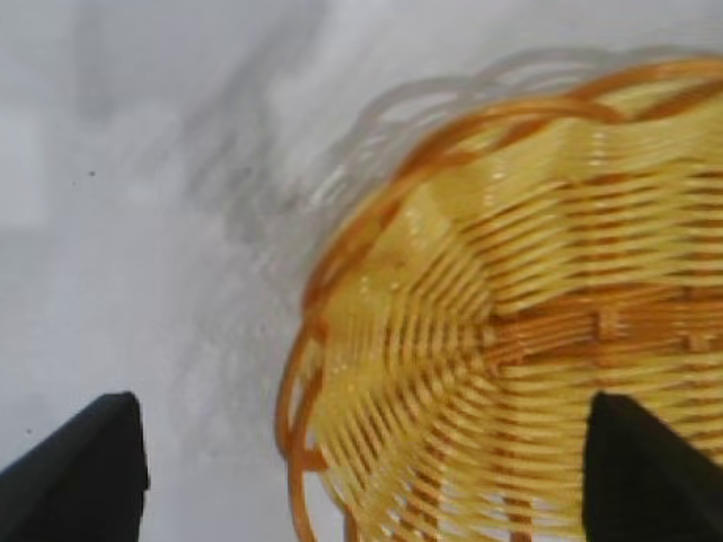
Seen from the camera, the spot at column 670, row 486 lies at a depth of 9.5 cm.
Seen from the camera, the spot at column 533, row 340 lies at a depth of 17.6 cm.
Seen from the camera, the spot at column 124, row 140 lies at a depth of 17.8 cm.
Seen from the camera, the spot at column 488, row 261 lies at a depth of 16.6 cm.
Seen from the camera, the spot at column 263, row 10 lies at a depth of 17.5 cm.
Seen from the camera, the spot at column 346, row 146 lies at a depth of 18.5 cm.
